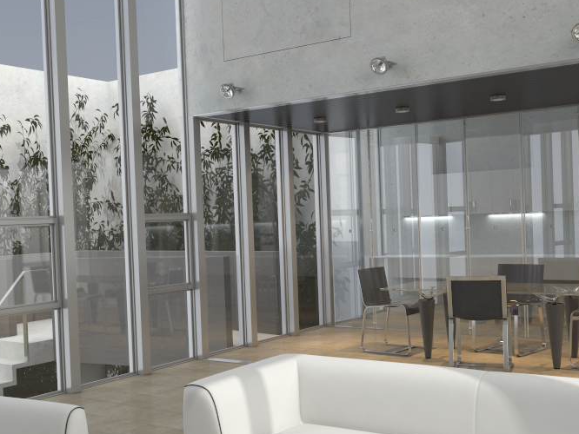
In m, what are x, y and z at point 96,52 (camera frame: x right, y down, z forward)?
(-1.88, -1.60, 7.47)

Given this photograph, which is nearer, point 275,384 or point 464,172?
point 275,384

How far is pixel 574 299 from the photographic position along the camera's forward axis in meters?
7.83

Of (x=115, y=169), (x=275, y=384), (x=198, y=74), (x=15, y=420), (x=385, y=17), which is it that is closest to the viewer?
(x=15, y=420)

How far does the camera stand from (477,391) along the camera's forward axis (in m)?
3.79

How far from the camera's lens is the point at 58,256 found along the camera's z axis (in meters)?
6.96

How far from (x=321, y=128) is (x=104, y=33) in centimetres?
345

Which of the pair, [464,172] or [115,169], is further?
[464,172]

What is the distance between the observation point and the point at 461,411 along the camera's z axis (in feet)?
12.5

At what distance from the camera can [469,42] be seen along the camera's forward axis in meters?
6.67

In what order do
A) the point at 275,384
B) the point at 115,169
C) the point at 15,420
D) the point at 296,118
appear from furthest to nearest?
the point at 296,118, the point at 115,169, the point at 275,384, the point at 15,420

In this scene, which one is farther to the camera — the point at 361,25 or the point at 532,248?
the point at 532,248

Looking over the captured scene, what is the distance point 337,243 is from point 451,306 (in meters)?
3.44

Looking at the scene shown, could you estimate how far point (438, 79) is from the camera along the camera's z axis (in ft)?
22.4

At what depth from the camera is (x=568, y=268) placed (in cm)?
891

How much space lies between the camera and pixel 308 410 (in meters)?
4.30

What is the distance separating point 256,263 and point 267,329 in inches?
34.1

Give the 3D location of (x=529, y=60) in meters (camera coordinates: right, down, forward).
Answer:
(1.96, -1.28, 6.39)

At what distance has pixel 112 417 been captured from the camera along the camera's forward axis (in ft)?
19.7

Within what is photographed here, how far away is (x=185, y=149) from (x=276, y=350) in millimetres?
2538

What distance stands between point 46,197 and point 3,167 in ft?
1.68

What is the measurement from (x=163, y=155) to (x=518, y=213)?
14.0 ft

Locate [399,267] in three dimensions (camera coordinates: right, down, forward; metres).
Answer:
(1.44, 0.67, 10.13)
